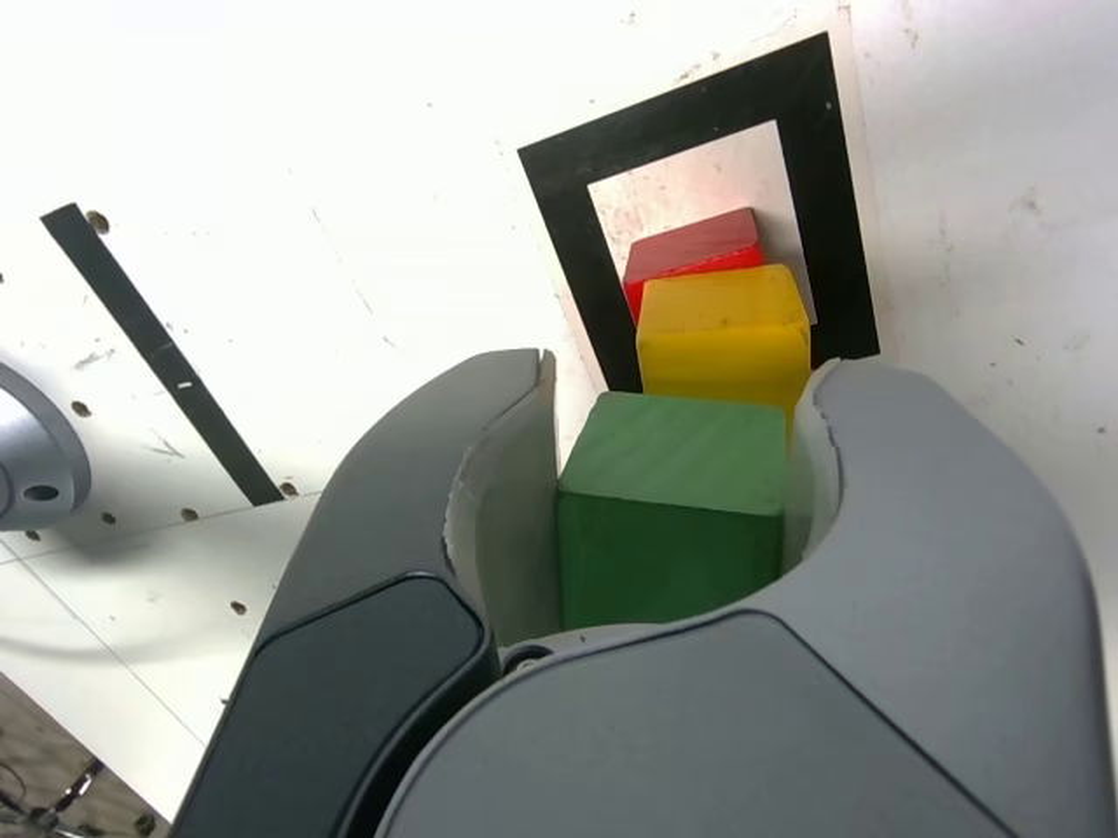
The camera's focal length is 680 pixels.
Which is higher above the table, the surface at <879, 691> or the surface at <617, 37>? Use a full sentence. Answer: The one that's higher is the surface at <879, 691>.
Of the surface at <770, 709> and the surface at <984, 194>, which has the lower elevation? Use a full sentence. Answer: Of the surface at <770, 709> and the surface at <984, 194>, the surface at <984, 194> is lower.
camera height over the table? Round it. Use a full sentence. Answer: The lens's height over the table is 23 cm.
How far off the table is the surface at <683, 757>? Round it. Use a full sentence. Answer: The surface at <683, 757> is 20 cm above the table.
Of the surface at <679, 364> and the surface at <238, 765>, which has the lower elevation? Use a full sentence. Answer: The one that's lower is the surface at <679, 364>.
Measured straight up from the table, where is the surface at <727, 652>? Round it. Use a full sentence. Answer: Relative to the table, the height of the surface at <727, 652> is 19 cm.
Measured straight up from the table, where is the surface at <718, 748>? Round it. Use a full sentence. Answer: The surface at <718, 748> is 20 cm above the table.
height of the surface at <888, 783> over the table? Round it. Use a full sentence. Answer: Relative to the table, the height of the surface at <888, 783> is 20 cm.
